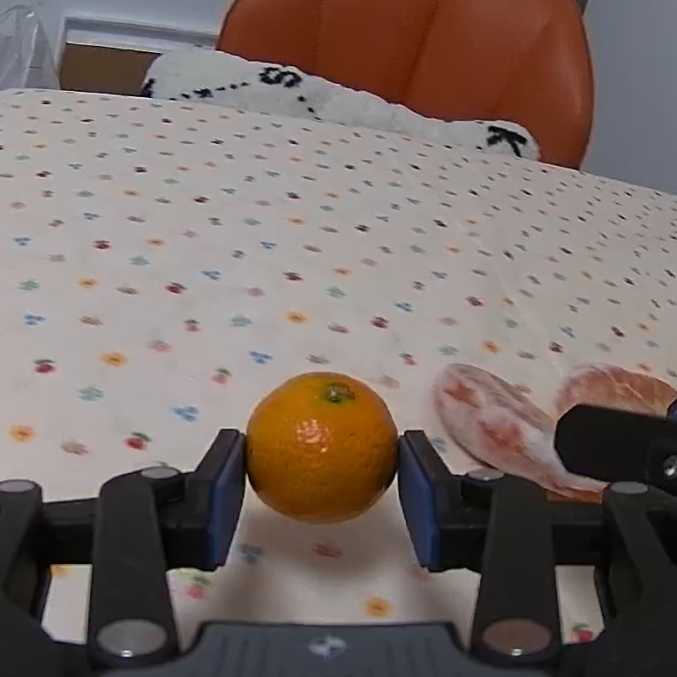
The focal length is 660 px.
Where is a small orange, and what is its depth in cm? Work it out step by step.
Position in the image: (319, 434)
Edge pixels: (321, 372), (321, 522)
Size in pixels = 522 - 372 = 150 px
Real size ≈ 3.4 cm
Distance = focal length * real size / size in pixels = 660 * 3.4 / 150 = 15.0 cm
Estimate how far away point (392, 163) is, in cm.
45.2
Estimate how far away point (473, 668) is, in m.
0.055
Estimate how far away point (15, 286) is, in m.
0.245
